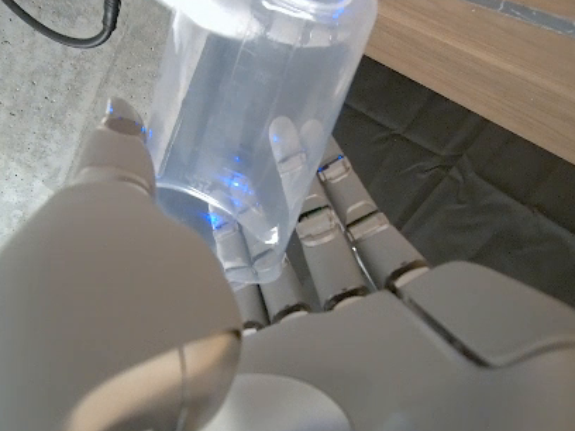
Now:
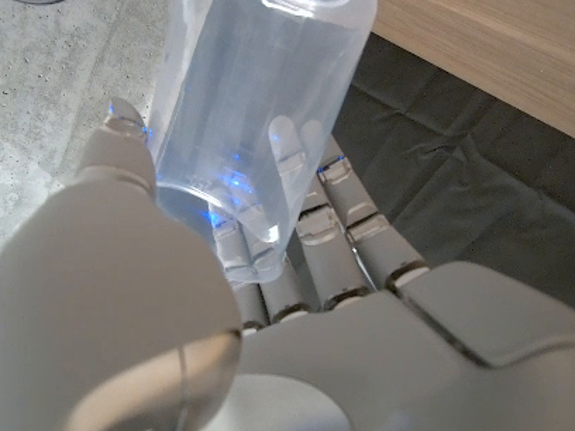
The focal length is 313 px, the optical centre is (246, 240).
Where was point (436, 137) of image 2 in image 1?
[433, 157]
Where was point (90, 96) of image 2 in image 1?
[95, 115]
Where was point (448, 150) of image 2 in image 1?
[445, 169]
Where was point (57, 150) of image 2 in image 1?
[61, 167]
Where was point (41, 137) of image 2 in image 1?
[46, 155]
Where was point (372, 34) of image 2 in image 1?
[369, 59]
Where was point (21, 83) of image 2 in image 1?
[28, 105]
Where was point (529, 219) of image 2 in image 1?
[524, 235]
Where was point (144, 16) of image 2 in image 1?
[148, 39]
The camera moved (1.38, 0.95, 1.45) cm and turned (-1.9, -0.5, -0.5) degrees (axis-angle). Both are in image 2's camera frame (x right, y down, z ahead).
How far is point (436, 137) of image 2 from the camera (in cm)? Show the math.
In image 1: (433, 157)
Lens distortion: small, but non-square pixels can throw off triangulation
Estimated depth ~ 51.3 cm
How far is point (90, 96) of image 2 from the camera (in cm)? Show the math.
In image 1: (95, 115)
Lens distortion: small, but non-square pixels can throw off triangulation
Estimated depth ~ 92.8 cm
